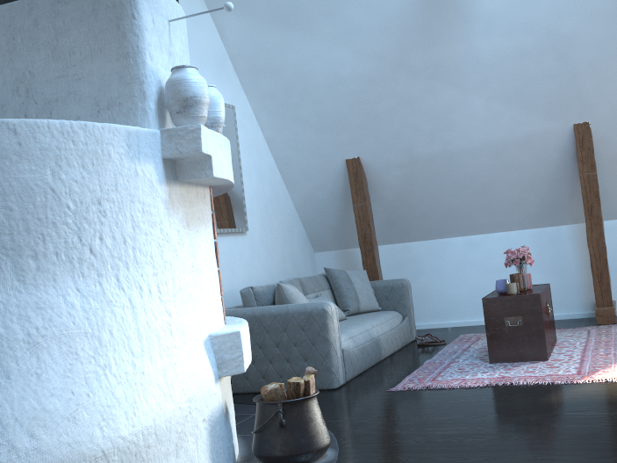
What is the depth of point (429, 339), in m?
7.253
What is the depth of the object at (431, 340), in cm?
713.9
